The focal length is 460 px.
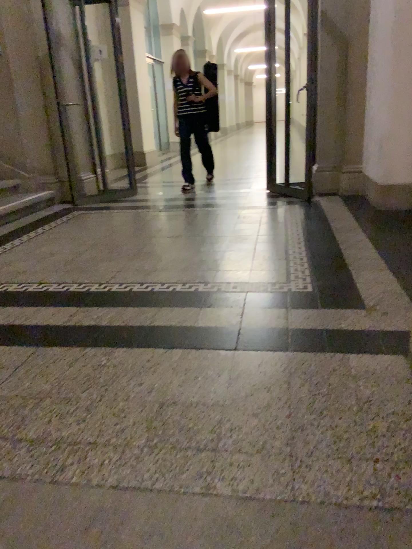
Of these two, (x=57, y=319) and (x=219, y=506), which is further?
(x=57, y=319)

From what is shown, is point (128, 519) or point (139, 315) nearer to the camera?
point (128, 519)

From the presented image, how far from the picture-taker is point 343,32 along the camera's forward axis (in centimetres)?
432

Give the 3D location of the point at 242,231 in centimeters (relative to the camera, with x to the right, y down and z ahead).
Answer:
(28, -28, 343)

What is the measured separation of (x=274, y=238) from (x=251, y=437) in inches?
82.3

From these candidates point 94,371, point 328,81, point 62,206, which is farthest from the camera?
point 62,206

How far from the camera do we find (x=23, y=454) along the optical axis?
49.2 inches

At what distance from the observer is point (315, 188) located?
4.77 metres

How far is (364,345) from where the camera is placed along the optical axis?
1713mm

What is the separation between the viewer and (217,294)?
229cm

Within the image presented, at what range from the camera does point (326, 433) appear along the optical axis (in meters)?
1.25

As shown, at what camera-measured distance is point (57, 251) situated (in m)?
3.30

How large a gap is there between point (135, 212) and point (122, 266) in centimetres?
171

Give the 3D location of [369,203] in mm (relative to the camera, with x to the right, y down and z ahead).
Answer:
(1455, -575, 4059)

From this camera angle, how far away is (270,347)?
5.71 feet

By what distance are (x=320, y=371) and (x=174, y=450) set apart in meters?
0.59

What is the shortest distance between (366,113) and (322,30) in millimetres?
1036

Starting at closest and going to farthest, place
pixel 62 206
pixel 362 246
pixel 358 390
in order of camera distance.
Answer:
pixel 358 390, pixel 362 246, pixel 62 206

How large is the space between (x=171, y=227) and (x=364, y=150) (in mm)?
1917

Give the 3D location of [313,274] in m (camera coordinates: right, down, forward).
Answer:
(0.58, 0.03, 2.47)

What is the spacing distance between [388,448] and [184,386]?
0.64 m

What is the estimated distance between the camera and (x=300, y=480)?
3.60ft

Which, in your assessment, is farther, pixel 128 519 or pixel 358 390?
pixel 358 390
